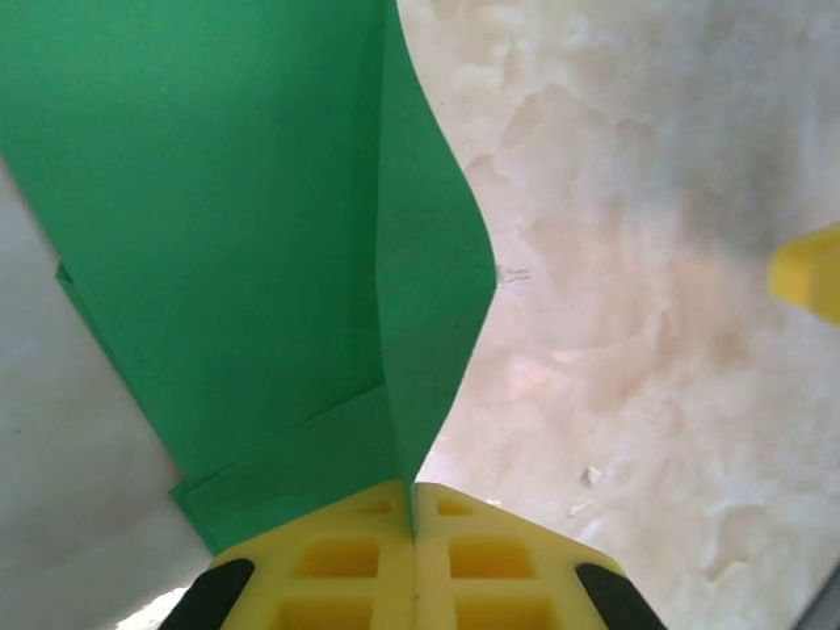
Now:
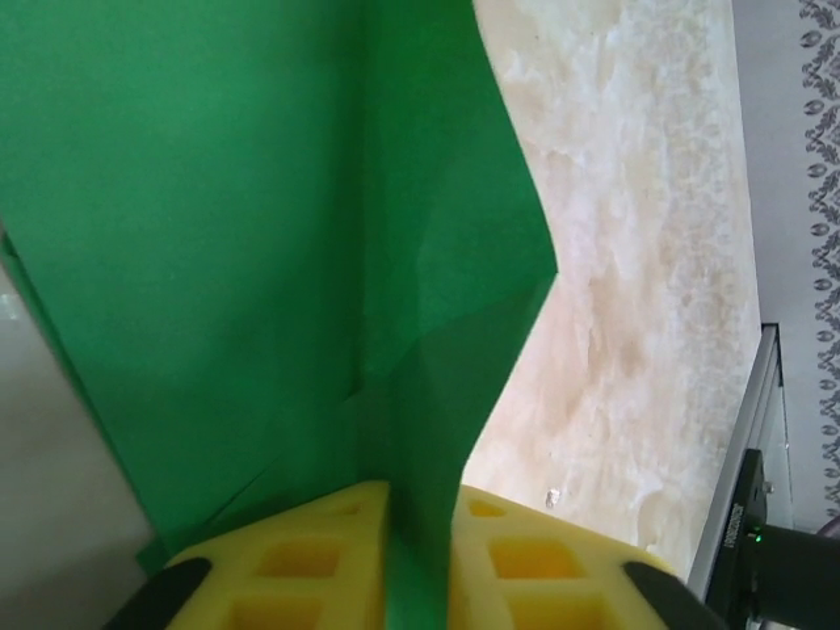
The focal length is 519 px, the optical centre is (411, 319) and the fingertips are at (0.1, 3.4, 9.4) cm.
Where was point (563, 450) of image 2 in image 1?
[611, 431]
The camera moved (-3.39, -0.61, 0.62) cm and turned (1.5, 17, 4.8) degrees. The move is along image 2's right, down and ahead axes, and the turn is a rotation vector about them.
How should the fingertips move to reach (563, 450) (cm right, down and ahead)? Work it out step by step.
Match in image 1: (611, 431)
Lens distortion: small
Corrected for the turn = (611, 431) rotated by (-1.5, -17, -4.8) degrees = (457, 427)
Parallax in x = 457 − 563 = -106 px
Pixels from centre = 457 − 411 = 46 px
Depth = (focal length × move right − pixels from centre × move ahead) / parallax = (519 × (-3.39) − 46 × 0.62) / (-106) = (-1759.41 − 28.52) / (-106) = -1787.93 / (-106) = 16.9 cm
Right of the camera = (x − centre x) × depth / focal length = (563 − 411) × 16.9 / 519 = 4.9 cm
Down from the camera = (y − centre y) × depth / focal length = (450 − 319) × 16.9 / 519 = 4.3 cm
From the fingertips = (right, down, depth) − fingertips = (4.9, 4.3, 16.9) − (0.1, 3.4, 9.4) = (4.8, 0.9, 7.5) cm
Between the fingers? no
